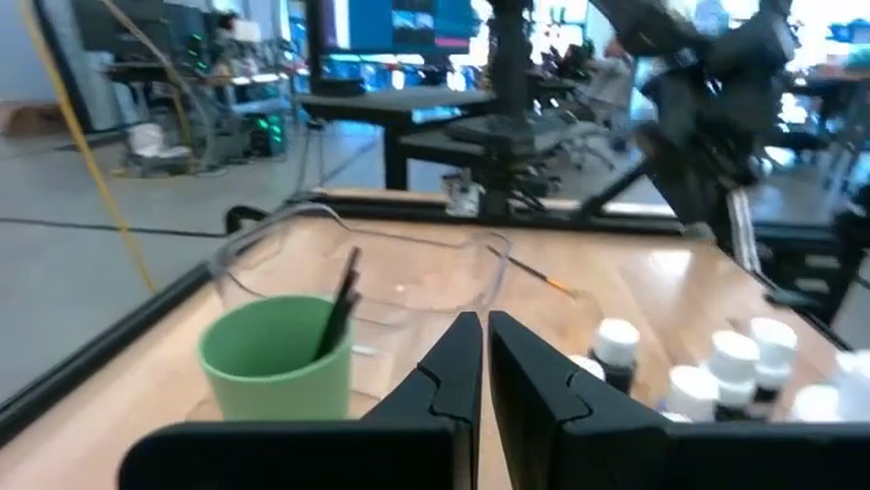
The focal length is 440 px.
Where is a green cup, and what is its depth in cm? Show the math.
Position in the image: (273, 385)
Edge pixels: (200, 358), (350, 358)
Size in pixels = 350 - 200 = 150 px
Real size ≈ 8.1 cm
Distance = focal length * real size / size in pixels = 440 * 8.1 / 150 = 23.8 cm
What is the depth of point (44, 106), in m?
5.017
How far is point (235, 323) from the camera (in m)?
0.273
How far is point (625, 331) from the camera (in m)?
0.308
